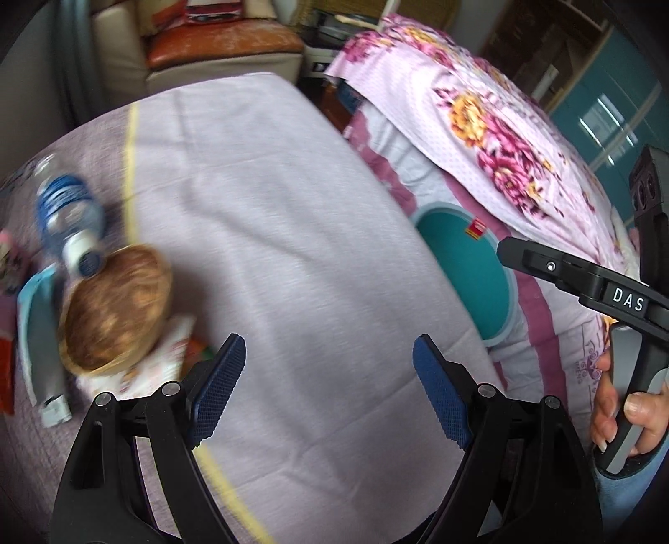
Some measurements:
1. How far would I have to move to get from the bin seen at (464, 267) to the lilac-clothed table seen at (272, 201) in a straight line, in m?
around 0.394 m
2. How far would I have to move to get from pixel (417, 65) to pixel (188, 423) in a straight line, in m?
around 0.679 m
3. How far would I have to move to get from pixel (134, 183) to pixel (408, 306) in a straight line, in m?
around 0.286 m
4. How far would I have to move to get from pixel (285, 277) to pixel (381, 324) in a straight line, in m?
around 0.083 m
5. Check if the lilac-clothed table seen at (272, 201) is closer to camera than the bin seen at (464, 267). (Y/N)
Y
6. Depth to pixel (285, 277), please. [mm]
around 193 mm
